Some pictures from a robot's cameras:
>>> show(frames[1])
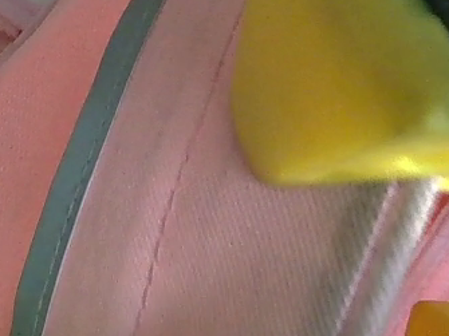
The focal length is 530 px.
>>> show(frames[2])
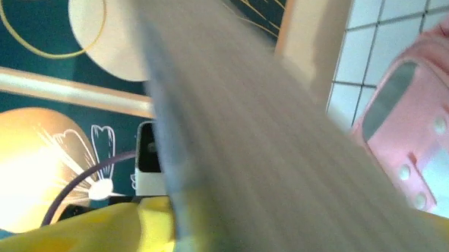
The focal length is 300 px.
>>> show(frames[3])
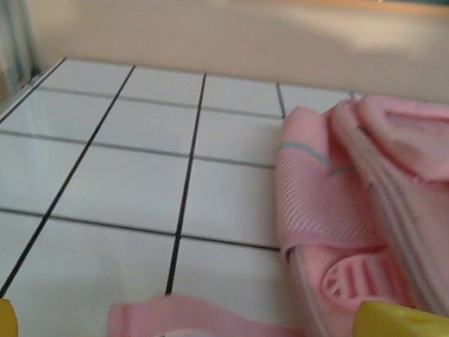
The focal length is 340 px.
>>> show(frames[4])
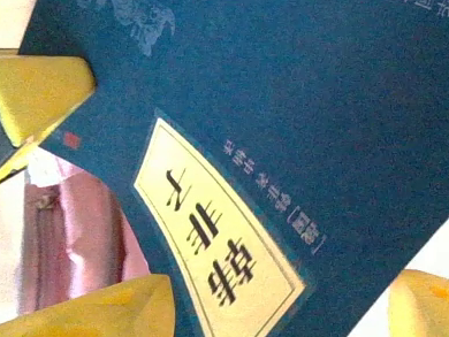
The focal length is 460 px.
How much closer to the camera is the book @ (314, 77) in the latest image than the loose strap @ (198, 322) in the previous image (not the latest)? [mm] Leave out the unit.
80
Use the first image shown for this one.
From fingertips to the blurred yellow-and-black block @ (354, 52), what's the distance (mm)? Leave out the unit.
63
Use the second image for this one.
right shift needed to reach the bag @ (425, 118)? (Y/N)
Y
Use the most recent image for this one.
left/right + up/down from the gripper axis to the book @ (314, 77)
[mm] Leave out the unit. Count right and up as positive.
10, 31
